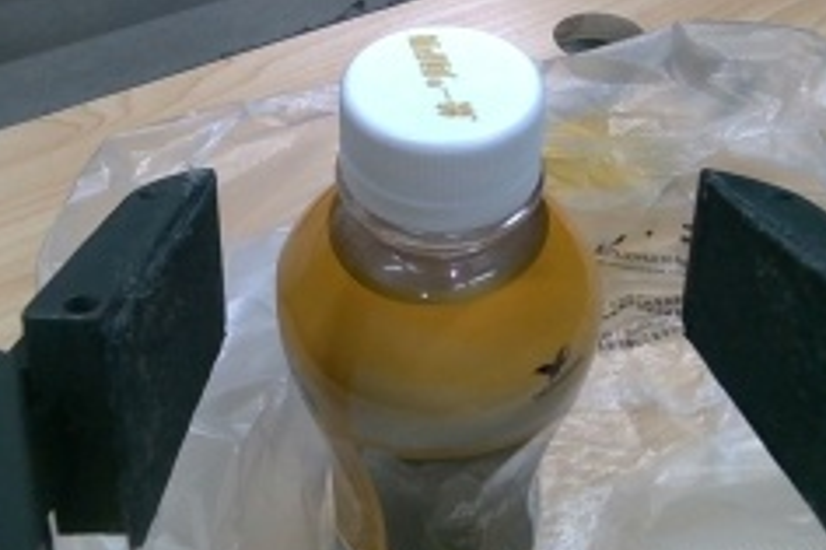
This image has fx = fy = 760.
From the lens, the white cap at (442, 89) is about 10.7 cm away.
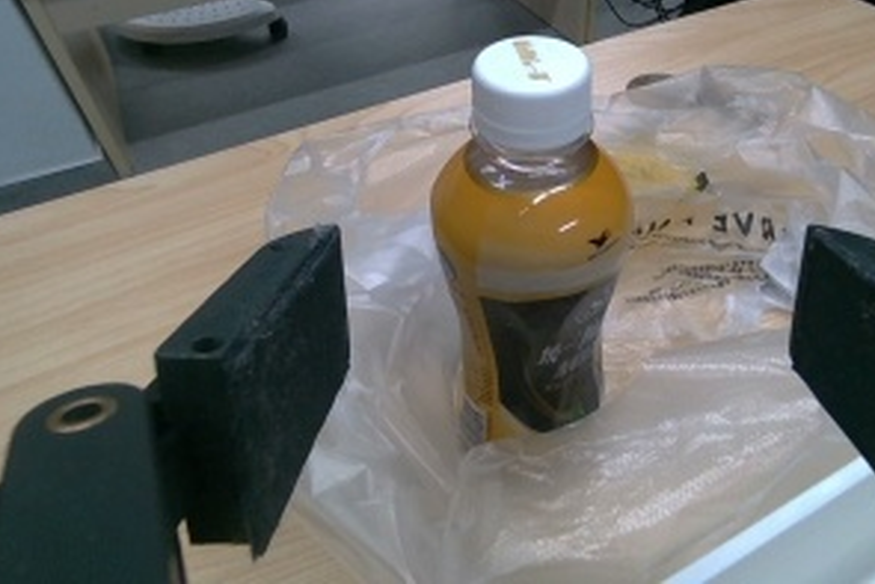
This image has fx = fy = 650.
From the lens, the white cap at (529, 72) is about 15.6 cm away.
